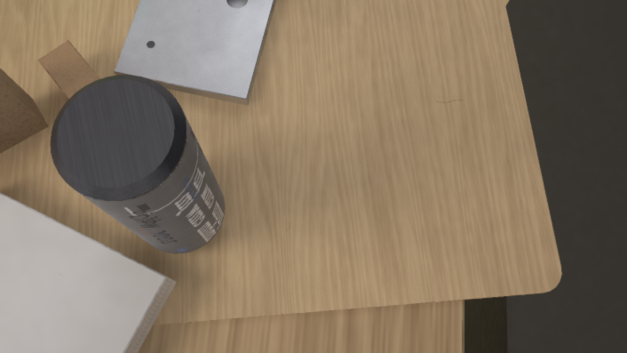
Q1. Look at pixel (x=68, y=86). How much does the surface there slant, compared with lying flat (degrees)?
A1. 0°

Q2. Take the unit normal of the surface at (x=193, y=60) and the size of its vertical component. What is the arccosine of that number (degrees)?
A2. 0°

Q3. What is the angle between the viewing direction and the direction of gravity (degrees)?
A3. 17°

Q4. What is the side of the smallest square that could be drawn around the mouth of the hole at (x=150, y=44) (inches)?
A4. 0.2in

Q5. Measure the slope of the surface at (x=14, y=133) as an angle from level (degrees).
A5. 90°

